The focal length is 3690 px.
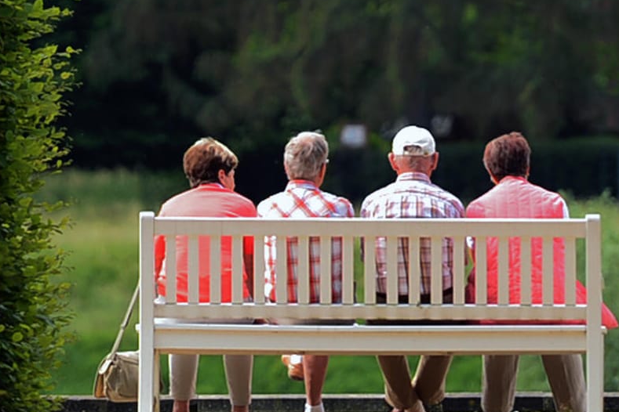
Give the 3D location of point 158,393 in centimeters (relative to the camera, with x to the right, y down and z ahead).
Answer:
(-72, 90, 1759)

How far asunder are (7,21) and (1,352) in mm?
1373

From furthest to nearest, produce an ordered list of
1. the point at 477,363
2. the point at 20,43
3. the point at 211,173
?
the point at 477,363 → the point at 211,173 → the point at 20,43

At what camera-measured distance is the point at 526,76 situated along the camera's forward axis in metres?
75.3

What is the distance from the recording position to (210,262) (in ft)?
56.4

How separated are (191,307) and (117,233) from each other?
57681 millimetres

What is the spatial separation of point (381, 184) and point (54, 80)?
2466 inches

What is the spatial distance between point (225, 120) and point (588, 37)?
25.7 feet

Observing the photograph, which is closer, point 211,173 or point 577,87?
point 211,173

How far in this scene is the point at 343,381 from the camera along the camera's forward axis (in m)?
64.3

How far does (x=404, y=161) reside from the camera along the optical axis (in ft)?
59.8

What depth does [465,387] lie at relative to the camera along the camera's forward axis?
210ft

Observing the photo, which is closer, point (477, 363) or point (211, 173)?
point (211, 173)

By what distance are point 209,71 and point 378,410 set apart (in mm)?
56920

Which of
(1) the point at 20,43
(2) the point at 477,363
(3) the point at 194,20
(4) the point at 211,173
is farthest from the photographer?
(3) the point at 194,20

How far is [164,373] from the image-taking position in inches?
2466

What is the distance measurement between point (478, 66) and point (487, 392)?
5871cm

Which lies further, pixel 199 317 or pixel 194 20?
pixel 194 20

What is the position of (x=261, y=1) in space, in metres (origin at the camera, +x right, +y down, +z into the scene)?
(-1.03, -4.41, 79.52)

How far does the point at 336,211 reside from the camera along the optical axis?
18156 mm

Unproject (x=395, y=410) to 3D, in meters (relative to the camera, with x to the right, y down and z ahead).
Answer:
(0.43, 1.03, 18.45)

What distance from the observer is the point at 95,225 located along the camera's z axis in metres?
75.8

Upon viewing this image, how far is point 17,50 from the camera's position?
15330 mm
